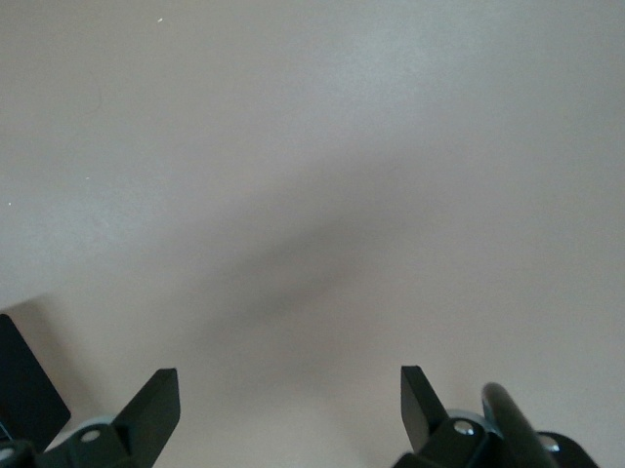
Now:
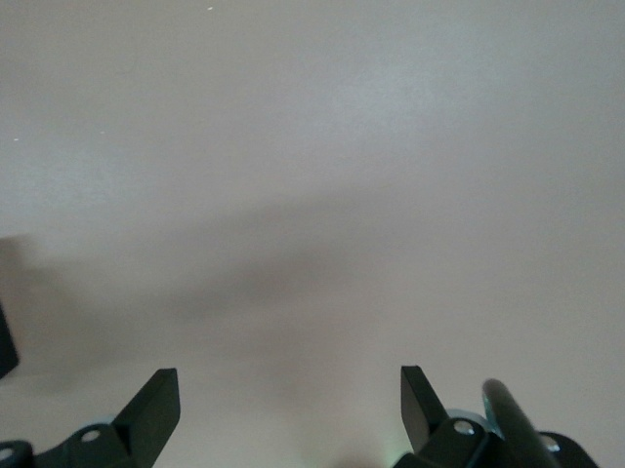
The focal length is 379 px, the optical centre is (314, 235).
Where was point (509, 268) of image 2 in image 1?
[554, 230]
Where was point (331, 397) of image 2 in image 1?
[382, 401]
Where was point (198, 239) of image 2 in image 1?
[208, 266]
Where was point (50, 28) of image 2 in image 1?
[10, 84]
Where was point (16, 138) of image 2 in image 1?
[9, 203]
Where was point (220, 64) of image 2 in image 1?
[185, 78]
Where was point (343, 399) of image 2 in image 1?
[395, 401]
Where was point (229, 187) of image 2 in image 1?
[226, 206]
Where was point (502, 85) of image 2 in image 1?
[506, 21]
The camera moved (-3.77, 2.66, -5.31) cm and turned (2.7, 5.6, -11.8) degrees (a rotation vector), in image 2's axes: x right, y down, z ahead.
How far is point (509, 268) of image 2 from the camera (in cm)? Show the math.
Match in image 1: (554, 230)
Lens distortion: small
Without the rotation = (554, 230) rotated by (-2.7, -5.6, 11.8) degrees = (500, 291)
Parallax in y = 291 - 268 = 23 px
Pixels from centre = 291 - 235 = 56 px
Depth = (focal length × move down - pixels from centre × move ahead) / parallax = (379 × 2.66 - 56 × (-5.31)) / 23 = (1008.14 - (-297.36)) / 23 = 1305.5 / 23 = 56.8 cm
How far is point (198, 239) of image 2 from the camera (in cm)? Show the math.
Match in image 1: (208, 266)
Lens distortion: small
Without the rotation = (208, 266) rotated by (-2.7, -5.6, 11.8) degrees = (160, 258)
Parallax in x = 160 - 198 = -38 px
Pixels from centre = 160 - 314 = -154 px
Depth = (focal length × move right - pixels from centre × move ahead) / parallax = (379 × (-3.77) - (-154) × (-5.31)) / (-38) = (-1428.83 - 817.74) / (-38) = -2246.57 / (-38) = 59.1 cm
